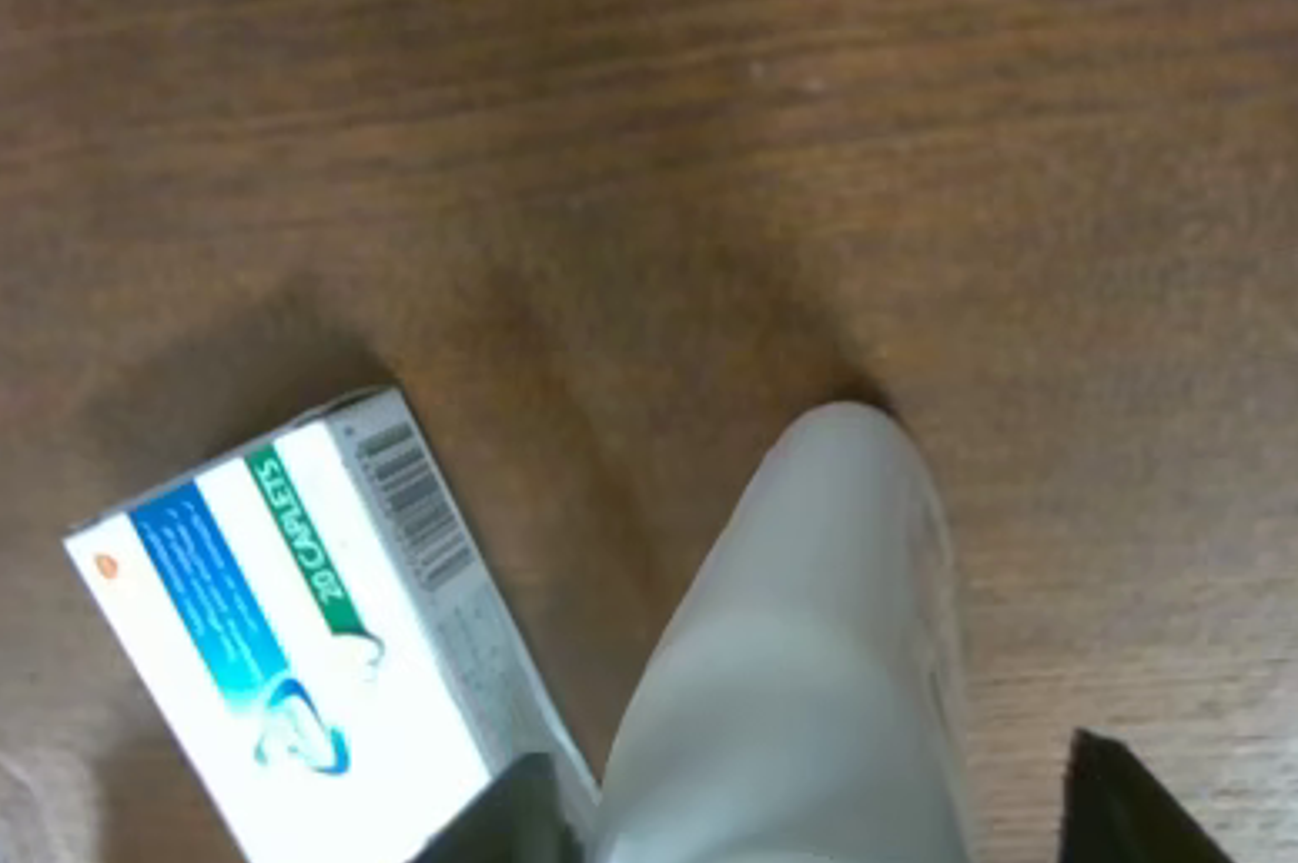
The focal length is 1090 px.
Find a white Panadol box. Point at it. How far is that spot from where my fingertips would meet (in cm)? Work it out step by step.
Where the fingertips would meet: pixel (767, 813), depth ≈ 9.5 cm
White Panadol box: pixel (292, 587), depth ≈ 16.2 cm
Ahead = object depth - fingertip depth = 16.2 - 9.5 = 6.7 cm
Right of the fingertips ≈ -7.1 cm
Down from the fingertips ≈ -0.9 cm
Distance = √(ahead² + right² + down²) = √(6.7² + (-7.1)² + (-0.9)²) = 9.8 cm
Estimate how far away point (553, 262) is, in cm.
17.3
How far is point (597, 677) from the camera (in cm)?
18.7
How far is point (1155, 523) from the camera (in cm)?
16.8
